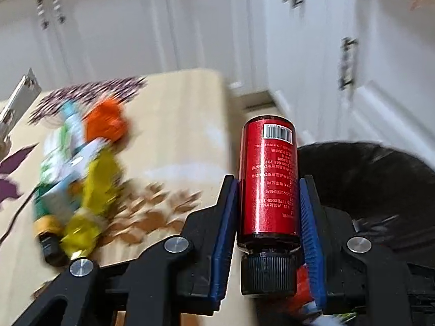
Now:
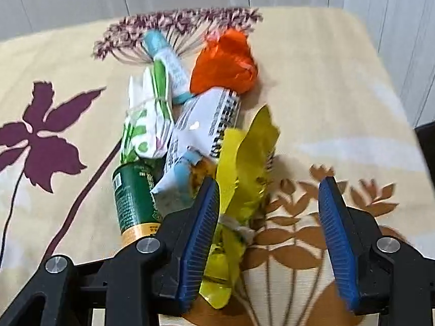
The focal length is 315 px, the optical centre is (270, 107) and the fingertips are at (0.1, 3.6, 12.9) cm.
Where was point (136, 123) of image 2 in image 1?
[46, 163]
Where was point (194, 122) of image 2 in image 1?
[79, 160]
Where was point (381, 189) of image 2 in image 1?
[191, 195]
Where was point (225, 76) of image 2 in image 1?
[101, 130]
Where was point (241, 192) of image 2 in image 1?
[95, 197]
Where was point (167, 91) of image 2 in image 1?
[70, 143]
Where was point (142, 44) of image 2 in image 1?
[60, 112]
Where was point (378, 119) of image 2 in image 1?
[202, 149]
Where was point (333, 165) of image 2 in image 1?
[164, 182]
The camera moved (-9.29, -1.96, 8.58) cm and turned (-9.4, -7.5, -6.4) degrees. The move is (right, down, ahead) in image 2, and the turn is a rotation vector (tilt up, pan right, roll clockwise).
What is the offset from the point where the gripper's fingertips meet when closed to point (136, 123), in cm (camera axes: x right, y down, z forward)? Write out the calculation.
Same point in image 1: (46, 163)
Lens distortion: too large to triangulate
Estimated depth ≈ 16.4 cm
Right of the camera ≈ -7.5 cm
Down from the camera ≈ 0.9 cm
From the fingertips = (right, down, depth) - fingertips = (-7.5, 0.9, 16.4) - (0.1, 3.6, 12.9) = (-7.6, -2.7, 3.5) cm
If I closed now, would that point be between the fingertips? no
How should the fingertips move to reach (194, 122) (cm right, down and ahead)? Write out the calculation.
Same point in image 1: (79, 160)
Lens distortion: too large to triangulate
Estimated depth ≈ 16.8 cm
Right of the camera = (x - centre x) * depth / focal length = (194 - 270) * 16.8 / 315 = -4.1 cm
Down from the camera = (y - centre y) * depth / focal length = (122 - 107) * 16.8 / 315 = 0.8 cm
From the fingertips = (right, down, depth) - fingertips = (-4.1, 0.8, 16.8) - (0.1, 3.6, 12.9) = (-4.2, -2.8, 3.9) cm
If I closed now, would that point be between the fingertips? no
